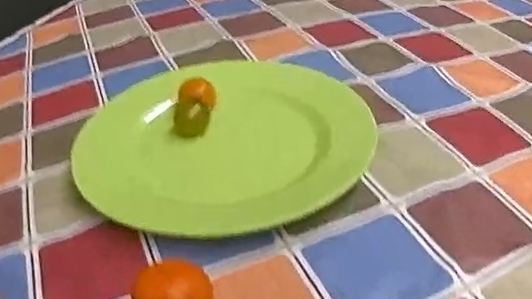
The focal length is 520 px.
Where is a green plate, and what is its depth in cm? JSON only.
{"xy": [271, 199], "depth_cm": 31.2}
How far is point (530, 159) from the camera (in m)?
0.36
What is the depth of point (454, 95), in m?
0.44
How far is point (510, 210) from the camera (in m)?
0.32
